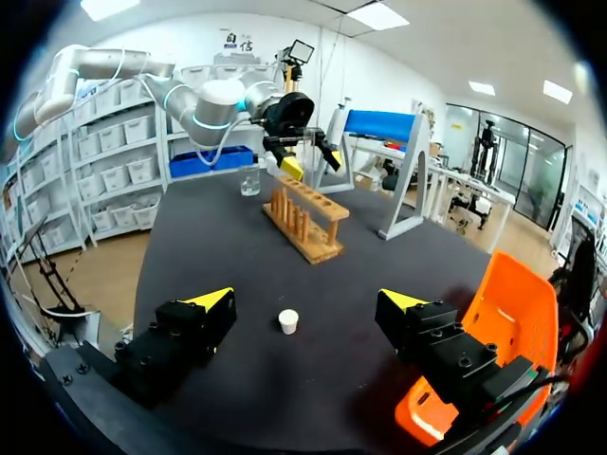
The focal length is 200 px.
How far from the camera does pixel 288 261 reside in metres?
0.334

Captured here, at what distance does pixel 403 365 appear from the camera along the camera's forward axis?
6.36 inches

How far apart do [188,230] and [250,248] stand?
17.1 cm

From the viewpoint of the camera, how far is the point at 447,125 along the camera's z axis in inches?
169.56

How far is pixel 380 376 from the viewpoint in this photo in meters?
0.153

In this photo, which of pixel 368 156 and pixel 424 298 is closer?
pixel 424 298

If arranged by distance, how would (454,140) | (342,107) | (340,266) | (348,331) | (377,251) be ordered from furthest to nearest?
(454,140), (342,107), (377,251), (340,266), (348,331)

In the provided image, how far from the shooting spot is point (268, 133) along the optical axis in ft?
1.265

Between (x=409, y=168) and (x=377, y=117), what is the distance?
0.540ft

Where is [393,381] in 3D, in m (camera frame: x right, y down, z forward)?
(0.090, 0.168, 0.146)

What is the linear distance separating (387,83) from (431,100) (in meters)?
1.855

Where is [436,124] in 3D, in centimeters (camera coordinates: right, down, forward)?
(349.5, -263.3, 412.0)

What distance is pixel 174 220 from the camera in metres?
0.433

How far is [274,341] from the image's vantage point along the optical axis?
19.7 cm

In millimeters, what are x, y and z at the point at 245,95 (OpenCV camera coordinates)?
(-147, -298, 387)

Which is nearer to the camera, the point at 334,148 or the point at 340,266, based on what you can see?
the point at 340,266

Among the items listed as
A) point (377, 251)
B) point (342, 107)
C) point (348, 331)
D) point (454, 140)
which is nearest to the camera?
point (348, 331)

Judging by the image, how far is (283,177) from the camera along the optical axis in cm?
47.0

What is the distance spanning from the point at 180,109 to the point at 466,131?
6.281 m

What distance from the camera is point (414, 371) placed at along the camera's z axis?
15.1cm

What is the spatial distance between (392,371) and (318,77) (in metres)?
3.112

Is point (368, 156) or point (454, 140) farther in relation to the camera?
point (454, 140)

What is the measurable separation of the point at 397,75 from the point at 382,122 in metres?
4.019
